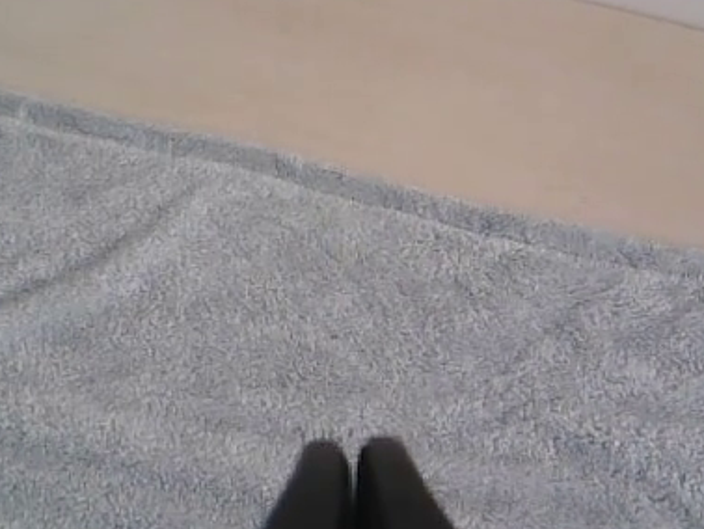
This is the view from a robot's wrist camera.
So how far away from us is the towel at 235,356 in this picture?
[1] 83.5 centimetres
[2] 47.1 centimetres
2

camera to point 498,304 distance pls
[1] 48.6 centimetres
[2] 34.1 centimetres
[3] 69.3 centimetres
1

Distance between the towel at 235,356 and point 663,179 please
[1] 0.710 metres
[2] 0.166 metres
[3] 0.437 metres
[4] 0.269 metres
4

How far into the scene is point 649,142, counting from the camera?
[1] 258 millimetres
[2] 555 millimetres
2

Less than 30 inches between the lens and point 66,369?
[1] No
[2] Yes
2

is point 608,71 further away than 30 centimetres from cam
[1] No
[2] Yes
2

